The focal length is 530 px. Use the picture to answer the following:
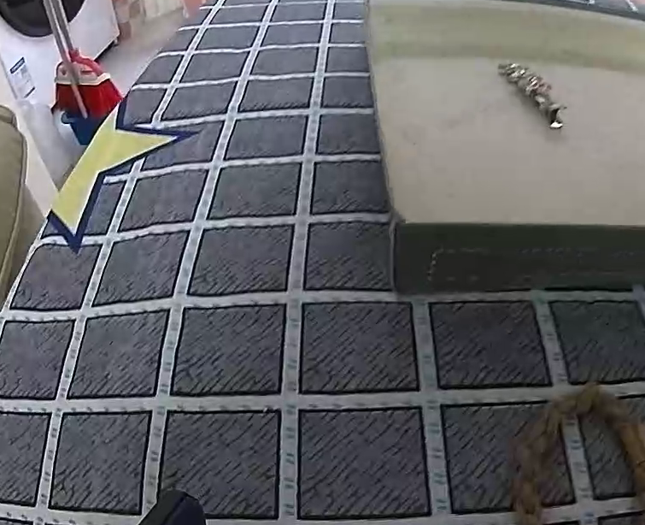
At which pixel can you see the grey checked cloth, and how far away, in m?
(247, 359), 0.169 m

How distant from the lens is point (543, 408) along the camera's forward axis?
0.481 ft

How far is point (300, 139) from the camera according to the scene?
9.63 inches

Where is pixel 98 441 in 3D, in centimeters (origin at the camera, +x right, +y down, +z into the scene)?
(-7.5, 5.4, 15.5)

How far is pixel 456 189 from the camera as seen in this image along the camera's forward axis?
0.21m

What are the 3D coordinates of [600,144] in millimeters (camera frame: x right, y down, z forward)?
(132, -62, 228)

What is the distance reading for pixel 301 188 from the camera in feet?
0.72

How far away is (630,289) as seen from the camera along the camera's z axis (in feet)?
0.57

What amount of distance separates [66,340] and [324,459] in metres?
0.11

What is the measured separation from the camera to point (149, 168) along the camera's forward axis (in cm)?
24.4

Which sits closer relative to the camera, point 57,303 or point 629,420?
point 629,420

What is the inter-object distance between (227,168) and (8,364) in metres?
0.13

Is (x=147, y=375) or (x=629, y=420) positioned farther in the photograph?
(x=147, y=375)

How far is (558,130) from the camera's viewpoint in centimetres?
23.5

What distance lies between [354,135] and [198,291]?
106mm

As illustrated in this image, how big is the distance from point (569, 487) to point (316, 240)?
124mm

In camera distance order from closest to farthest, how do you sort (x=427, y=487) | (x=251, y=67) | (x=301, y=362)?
(x=427, y=487)
(x=301, y=362)
(x=251, y=67)

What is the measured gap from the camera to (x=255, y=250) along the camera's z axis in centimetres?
20.0
